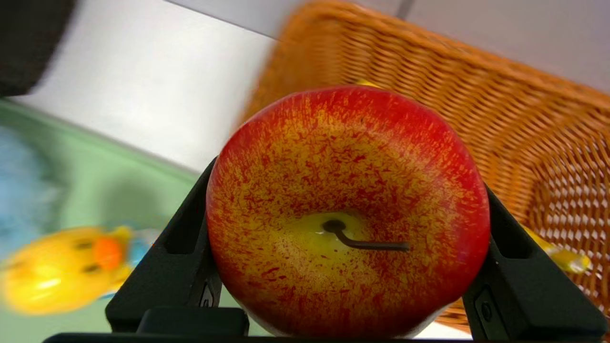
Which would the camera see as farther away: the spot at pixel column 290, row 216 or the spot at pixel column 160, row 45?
The spot at pixel column 160, row 45.
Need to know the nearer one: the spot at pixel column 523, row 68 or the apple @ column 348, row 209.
The apple @ column 348, row 209.
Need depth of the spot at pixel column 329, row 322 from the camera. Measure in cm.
6.9 cm.
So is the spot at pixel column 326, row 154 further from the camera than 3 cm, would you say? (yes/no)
Yes.
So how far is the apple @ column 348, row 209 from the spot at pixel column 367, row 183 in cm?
0.8 cm.
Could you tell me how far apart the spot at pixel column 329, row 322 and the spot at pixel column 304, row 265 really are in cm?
1.4 cm.
